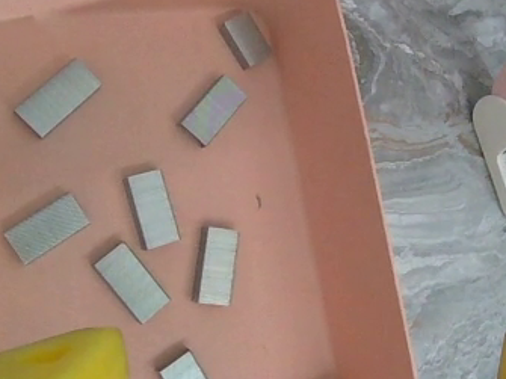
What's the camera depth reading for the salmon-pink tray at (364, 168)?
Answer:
0.201 m.
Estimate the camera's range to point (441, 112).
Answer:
0.267 m.
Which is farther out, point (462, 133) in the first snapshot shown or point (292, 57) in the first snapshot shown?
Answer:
Point (462, 133) in the first snapshot shown.
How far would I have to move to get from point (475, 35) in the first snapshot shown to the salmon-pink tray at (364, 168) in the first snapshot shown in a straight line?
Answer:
0.126 m.
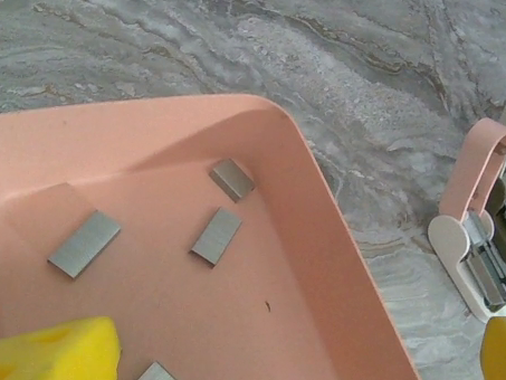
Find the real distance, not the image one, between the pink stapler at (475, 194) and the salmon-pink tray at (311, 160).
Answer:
0.110 m.
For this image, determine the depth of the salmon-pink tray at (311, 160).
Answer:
0.188 m.
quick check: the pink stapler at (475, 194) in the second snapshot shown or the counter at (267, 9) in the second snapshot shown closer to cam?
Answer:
The pink stapler.
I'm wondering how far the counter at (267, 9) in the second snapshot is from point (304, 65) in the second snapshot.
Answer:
0.050 m.
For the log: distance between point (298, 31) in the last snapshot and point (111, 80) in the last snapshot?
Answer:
0.135 m.
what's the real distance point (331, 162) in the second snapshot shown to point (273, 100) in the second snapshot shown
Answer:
0.051 m.
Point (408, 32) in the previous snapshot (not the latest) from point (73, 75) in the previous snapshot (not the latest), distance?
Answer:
0.150 m.
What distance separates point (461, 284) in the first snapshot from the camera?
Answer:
0.263 m.
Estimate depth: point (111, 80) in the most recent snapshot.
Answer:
0.227 m.
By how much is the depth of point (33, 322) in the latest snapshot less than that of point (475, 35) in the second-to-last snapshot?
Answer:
0.115 m.
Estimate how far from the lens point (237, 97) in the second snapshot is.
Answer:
0.191 m.
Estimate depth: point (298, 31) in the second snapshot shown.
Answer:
0.297 m.
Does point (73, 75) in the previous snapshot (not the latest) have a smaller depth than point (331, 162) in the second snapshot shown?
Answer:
Yes.
